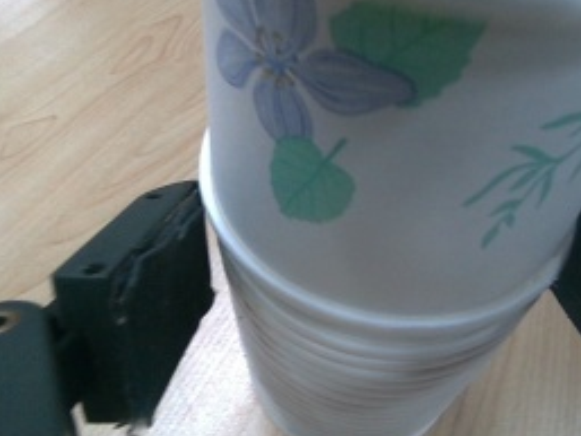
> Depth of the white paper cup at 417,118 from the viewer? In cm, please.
4.6 centimeters
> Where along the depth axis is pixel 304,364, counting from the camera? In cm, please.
8.9 centimeters
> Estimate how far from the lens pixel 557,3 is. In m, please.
0.035 meters
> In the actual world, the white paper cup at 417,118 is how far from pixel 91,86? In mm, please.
246 millimeters
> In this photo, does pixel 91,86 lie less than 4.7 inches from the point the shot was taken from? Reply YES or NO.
NO
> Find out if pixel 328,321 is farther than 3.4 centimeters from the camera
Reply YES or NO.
YES
